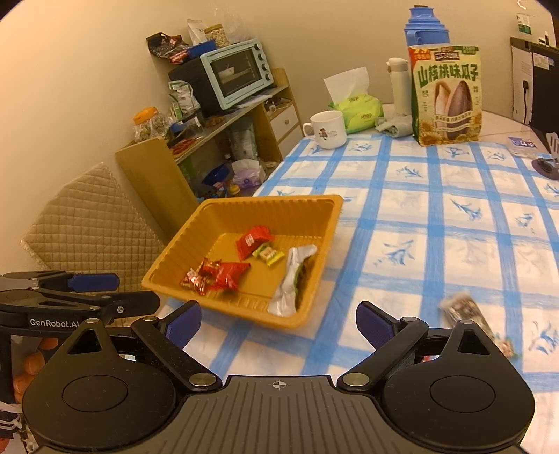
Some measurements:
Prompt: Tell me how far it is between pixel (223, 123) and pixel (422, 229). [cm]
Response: ~90.3 cm

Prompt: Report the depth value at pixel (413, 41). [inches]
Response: ~16.6 in

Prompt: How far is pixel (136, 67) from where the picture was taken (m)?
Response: ~0.911 m

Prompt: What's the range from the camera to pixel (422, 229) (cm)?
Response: ~36.6 cm

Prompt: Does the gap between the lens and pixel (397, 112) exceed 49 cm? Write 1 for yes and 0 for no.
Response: 1

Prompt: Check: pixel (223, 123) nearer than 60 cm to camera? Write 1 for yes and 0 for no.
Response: 0

